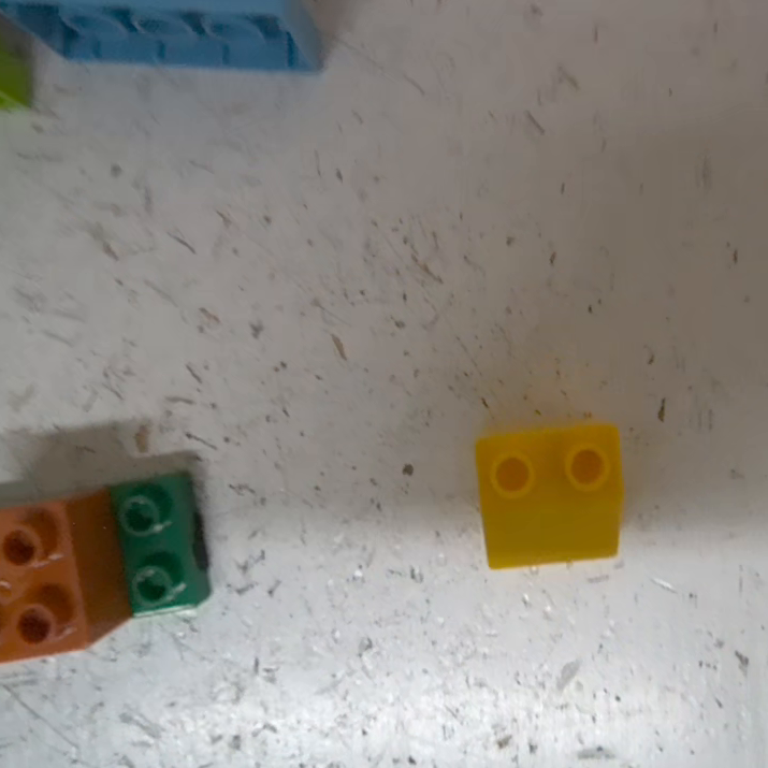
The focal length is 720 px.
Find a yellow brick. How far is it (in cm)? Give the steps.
Location: (548, 496)
Opposite edges: (479, 502), (624, 489)
Span in pixels = √((624 - 479)² + (502 - 489)²) = 146 px
Physical span ≈ 3.2 cm
Depth = focal length × physical span / span in pixels = 720 × 3.2 / 146 = 15.8 cm
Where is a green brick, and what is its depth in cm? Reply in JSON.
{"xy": [161, 550], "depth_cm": 17.6}
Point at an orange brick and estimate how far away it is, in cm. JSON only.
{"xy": [16, 579], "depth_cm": 15.7}
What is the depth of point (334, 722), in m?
0.189
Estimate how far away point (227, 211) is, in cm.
18.3
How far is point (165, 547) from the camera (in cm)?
17.6
